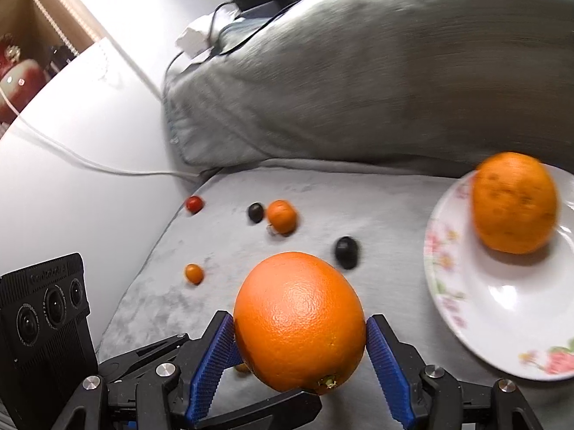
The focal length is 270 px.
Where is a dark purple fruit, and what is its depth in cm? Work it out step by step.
Location: (347, 247)
Edge pixels: (346, 236), (346, 269)
Apparent size = 269 - 236 = 33 px
True size: about 2.9 cm
Depth = focal length * true size / apparent size = 270 * 2.9 / 33 = 23.7 cm
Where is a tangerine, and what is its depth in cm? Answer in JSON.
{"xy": [298, 315], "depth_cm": 10.1}
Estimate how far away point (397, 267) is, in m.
0.209
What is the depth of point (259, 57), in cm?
22.4
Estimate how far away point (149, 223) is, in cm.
45.6
